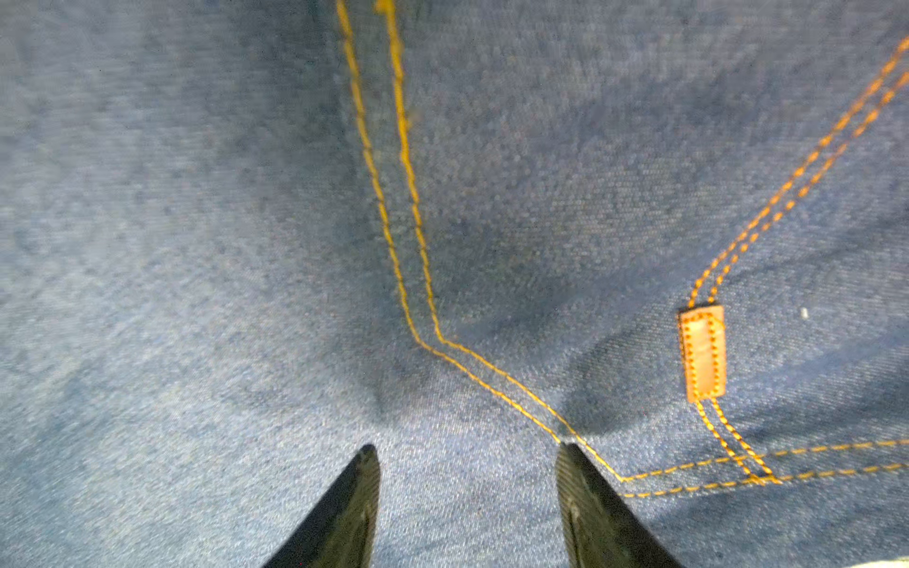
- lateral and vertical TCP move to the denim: left by 7.8cm, up by 2.5cm
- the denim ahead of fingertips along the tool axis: 1.6cm
